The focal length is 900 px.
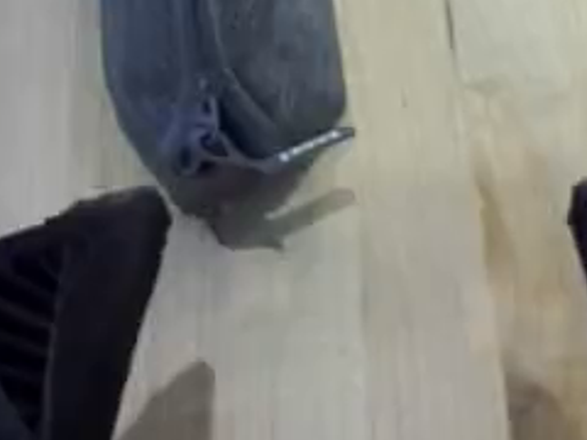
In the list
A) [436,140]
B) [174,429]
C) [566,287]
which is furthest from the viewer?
[436,140]

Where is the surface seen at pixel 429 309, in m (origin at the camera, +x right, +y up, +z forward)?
(0.047, -0.030, 0.307)

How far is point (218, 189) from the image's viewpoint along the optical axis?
0.303m

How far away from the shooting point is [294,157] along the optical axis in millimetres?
287

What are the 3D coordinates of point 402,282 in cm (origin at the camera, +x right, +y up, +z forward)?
(3.8, -2.1, 31.0)

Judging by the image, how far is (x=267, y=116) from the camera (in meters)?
0.279

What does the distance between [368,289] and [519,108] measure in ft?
0.313

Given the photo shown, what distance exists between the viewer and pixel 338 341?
0.302 meters

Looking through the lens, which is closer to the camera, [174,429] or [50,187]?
[174,429]

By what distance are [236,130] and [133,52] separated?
0.142ft

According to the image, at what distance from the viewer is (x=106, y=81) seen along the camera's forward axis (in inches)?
12.46

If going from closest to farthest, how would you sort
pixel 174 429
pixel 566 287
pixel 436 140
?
pixel 174 429
pixel 566 287
pixel 436 140

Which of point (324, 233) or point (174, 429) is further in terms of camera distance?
point (324, 233)

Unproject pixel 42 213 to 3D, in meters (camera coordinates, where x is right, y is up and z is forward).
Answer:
(-0.085, 0.003, 0.316)

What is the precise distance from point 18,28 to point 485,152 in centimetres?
18.3

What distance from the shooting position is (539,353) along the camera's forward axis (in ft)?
0.991

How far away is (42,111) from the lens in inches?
13.02

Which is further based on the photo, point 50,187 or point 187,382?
point 50,187

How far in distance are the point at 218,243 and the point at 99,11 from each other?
0.108 metres

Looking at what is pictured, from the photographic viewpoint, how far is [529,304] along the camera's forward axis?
308 mm

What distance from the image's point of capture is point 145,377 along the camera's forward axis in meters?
0.296

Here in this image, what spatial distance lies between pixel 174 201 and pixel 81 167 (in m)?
0.036

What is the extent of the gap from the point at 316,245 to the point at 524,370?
8.2 centimetres
